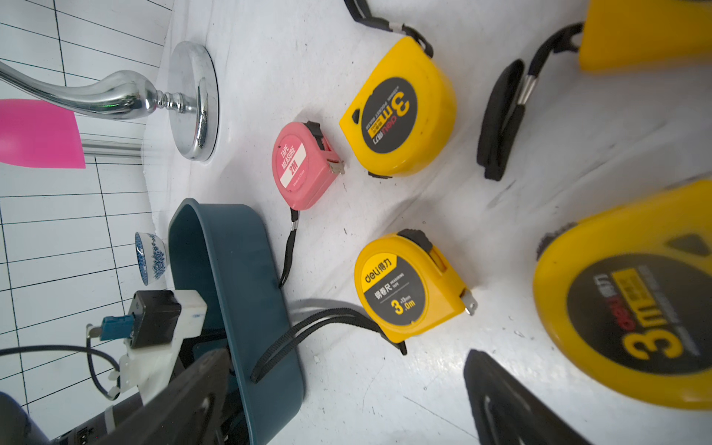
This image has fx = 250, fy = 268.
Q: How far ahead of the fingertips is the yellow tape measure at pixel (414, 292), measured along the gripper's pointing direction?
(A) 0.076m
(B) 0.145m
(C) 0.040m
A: C
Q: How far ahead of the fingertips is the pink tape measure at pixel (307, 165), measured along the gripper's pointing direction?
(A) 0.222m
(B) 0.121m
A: B
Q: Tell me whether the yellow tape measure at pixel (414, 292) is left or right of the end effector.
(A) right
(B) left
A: A
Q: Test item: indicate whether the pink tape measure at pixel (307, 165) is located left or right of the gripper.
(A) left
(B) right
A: A
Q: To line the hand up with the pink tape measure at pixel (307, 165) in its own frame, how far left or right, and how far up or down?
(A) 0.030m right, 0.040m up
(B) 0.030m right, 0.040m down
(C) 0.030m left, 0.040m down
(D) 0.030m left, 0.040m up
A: D
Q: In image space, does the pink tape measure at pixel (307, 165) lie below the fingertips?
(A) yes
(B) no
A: B
